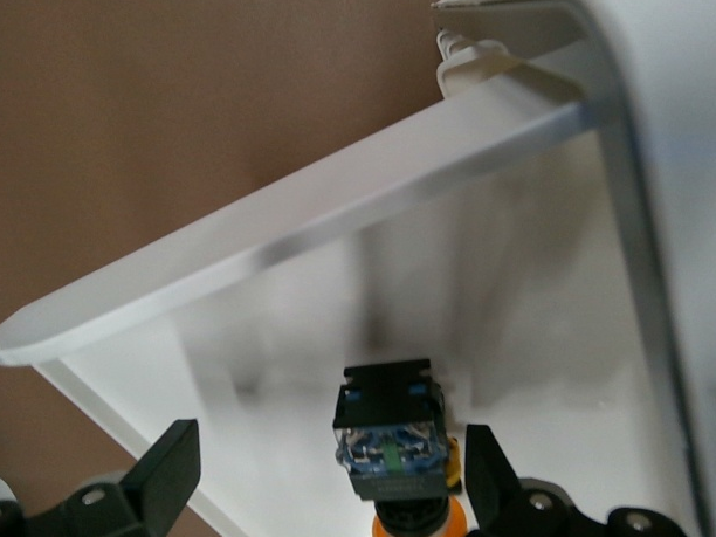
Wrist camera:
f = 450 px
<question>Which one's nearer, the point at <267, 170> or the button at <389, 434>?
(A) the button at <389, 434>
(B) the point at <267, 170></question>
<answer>(A)</answer>
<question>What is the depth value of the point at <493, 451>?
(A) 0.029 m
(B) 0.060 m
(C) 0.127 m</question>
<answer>(C)</answer>
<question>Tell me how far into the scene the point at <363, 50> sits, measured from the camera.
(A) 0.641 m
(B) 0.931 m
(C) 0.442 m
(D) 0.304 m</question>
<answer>(D)</answer>
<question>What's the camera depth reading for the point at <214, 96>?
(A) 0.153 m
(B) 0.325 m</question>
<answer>(B)</answer>
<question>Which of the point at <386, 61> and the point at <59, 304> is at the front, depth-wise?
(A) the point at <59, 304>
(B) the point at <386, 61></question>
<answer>(A)</answer>
